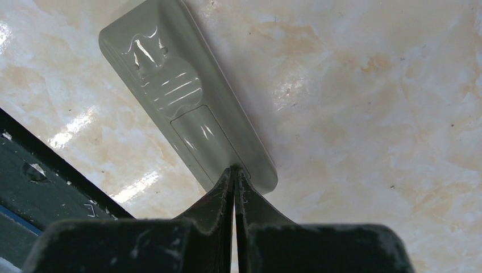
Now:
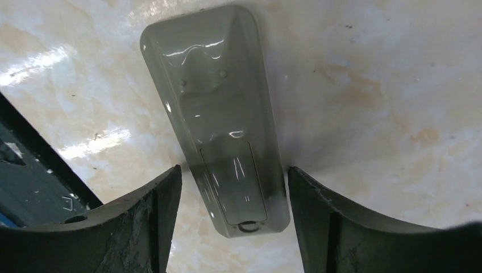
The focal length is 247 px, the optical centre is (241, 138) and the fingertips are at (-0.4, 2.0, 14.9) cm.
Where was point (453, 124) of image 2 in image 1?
[396, 46]
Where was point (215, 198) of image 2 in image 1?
[198, 166]
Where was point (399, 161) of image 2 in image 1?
[362, 97]
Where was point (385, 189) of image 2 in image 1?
[362, 129]
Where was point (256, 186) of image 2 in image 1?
[226, 143]
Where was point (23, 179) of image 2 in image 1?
[50, 195]
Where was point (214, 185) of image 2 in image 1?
[191, 151]
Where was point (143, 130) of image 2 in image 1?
[130, 126]
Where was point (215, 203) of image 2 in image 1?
[200, 171]
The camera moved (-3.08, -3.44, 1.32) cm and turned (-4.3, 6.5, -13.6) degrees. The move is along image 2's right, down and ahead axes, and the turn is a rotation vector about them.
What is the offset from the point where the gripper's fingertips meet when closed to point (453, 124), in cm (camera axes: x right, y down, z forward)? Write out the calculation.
Same point in image 1: (396, 46)
Lens distortion: small
Without the rotation = (396, 46) rotated by (4.3, -6.5, 13.6) degrees = (381, 66)
Disparity in x = 381 - 453 = -72 px
Pixels from centre = 381 - 241 = 140 px
Depth = (focal length · move right - pixels from centre · move ahead) / disparity = (247 · (-3.08) - 140 · 1.32) / (-72) = (-760.76 - 184.8) / (-72) = -945.56 / (-72) = 13.1 cm
Right of the camera ≈ 11.4 cm
Down from the camera ≈ -0.7 cm
Offset = (right, down, depth) - fingertips = (11.4, -0.7, 13.1) - (-0.4, 2.0, 14.9) = (11.8, -2.7, -1.8) cm
Is that point where the fingertips would close? no
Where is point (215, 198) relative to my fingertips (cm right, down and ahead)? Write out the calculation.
Same point in image 1: (198, 166)
Lens distortion: small
Without the rotation = (198, 166) rotated by (4.3, -6.5, 13.6) degrees = (166, 134)
Disparity in y = 134 - 198 = -64 px
Pixels from centre = 134 - 138 = -4 px
Depth = (focal length · move down - pixels from centre · move ahead) / disparity = (247 · (-3.44) - (-4) · 1.32) / (-64) = (-849.68 - (-5.28)) / (-64) = -844.4 / (-64) = 13.2 cm
Right of the camera = (x - centre x) · depth / focal length = (215 - 241) · 13.2 / 247 = -1.4 cm
Down from the camera = (y - centre y) · depth / focal length = (198 - 138) · 13.2 / 247 = 3.2 cm
Offset = (right, down, depth) - fingertips = (-1.4, 3.2, 13.2) - (-0.4, 2.0, 14.9) = (-1.0, 1.2, -1.7) cm
Is that point where the fingertips would close? yes
